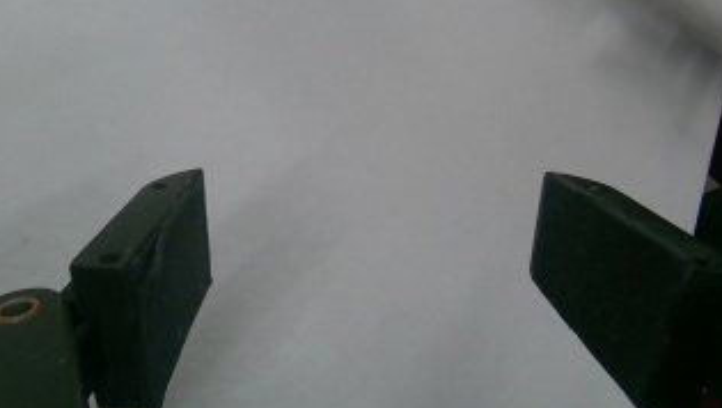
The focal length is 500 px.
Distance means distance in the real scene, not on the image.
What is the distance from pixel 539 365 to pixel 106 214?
0.495 ft

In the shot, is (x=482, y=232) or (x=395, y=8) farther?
(x=395, y=8)

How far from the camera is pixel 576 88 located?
0.28 meters

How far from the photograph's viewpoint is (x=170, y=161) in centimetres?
15.2

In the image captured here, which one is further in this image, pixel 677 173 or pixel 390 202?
pixel 677 173

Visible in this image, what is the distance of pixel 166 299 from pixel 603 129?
258 millimetres

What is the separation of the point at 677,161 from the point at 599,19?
0.356 feet

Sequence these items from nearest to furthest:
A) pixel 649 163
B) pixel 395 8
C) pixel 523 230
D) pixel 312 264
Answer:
pixel 312 264, pixel 523 230, pixel 395 8, pixel 649 163

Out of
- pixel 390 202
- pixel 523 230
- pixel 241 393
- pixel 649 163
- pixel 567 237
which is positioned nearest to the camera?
pixel 567 237

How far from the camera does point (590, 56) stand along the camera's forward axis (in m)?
0.30

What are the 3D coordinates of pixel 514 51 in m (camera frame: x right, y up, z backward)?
(0.081, 0.081, -0.271)

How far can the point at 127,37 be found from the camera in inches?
6.56

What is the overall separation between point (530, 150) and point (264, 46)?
0.13m

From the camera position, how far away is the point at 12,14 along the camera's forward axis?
0.495 ft

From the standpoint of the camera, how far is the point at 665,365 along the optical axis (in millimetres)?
76

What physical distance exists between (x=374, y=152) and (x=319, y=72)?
0.04 meters

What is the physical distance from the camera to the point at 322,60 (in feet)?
0.67

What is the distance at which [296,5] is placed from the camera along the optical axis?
212 mm

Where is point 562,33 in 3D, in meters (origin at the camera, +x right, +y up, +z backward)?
(0.119, 0.102, -0.303)

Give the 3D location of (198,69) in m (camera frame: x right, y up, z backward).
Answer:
(-0.058, 0.048, -0.173)

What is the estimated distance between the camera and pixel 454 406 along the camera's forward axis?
0.515ft

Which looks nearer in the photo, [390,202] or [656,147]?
[390,202]

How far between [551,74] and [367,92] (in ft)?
0.41
